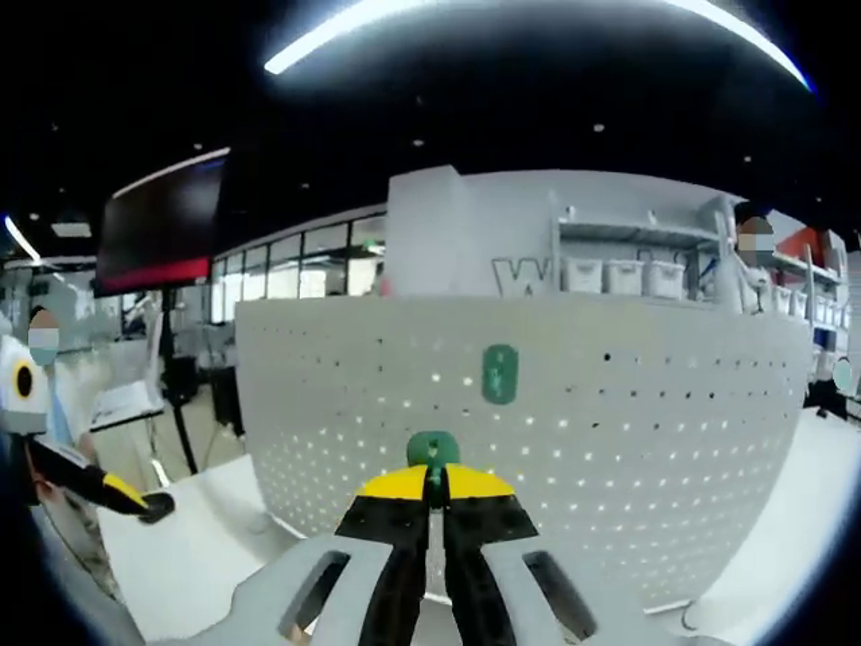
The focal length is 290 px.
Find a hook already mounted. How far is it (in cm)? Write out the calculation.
Position in the image: (499, 373)
Edge pixels: (500, 343), (500, 404)
Apparent size = 404 - 343 = 61 px
Actual size: about 4.6 cm
Depth = focal length * actual size / apparent size = 290 * 4.6 / 61 = 21.9 cm
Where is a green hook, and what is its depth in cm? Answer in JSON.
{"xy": [433, 450], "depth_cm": 12.2}
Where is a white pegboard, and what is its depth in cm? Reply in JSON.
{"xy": [646, 444], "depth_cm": 16.3}
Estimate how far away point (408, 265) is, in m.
2.78
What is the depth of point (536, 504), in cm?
19.9
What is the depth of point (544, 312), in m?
0.19
